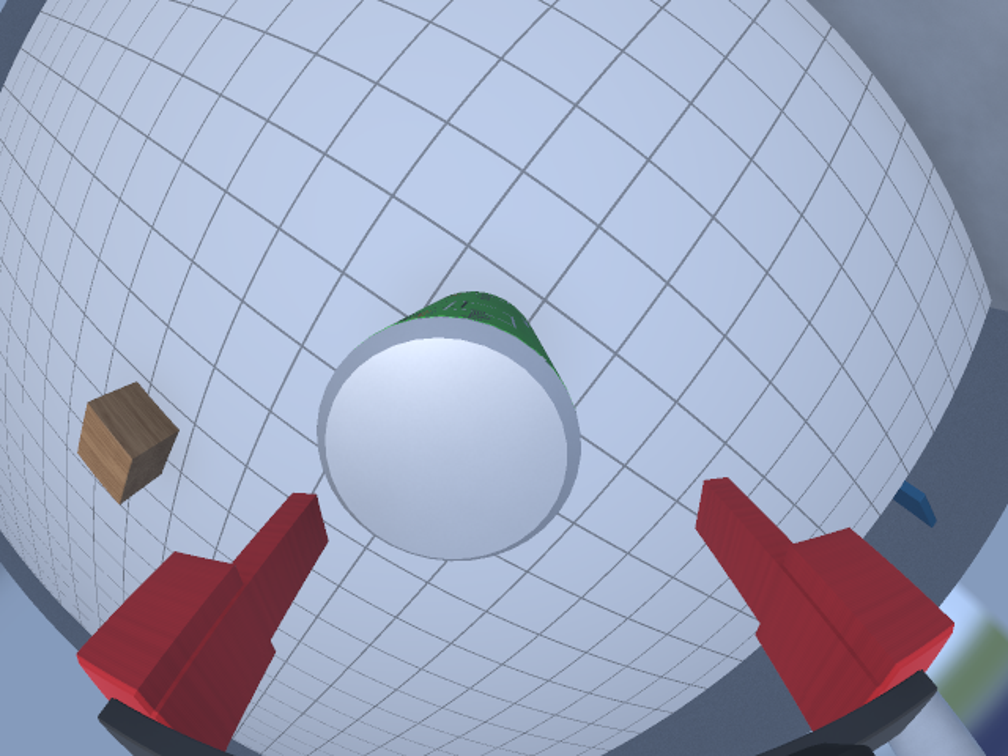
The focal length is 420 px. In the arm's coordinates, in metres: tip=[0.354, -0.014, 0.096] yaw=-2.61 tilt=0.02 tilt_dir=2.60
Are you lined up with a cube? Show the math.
Cube: at (126, 440)
Spot straight below the gripper: (505, 396)
Error right in the image ≈ -0.229 m
Error up in the image ≈ -0.009 m
Image right, in the arm's axes = (cos(yaw), sin(yaw)) = (cos(-2.61), sin(-2.61)) = (-0.862, -0.507)
Image up, in the arm's axes = (-sin(yaw), cos(yaw)) = (0.507, -0.862)
Move = error right · image right + error up · image up = -0.229 · (-0.862, -0.507) + (-0.009) · (0.507, -0.862) = (0.193, 0.124) m
Target = tip + move = (0.354, -0.014) + (0.193, 0.124) = (0.547, 0.110) m
Length of the move = √(0.193² + 0.124²) = 0.229 m
Lined up (within 0.02 m)? 0.229 ≥ 0.02, so no
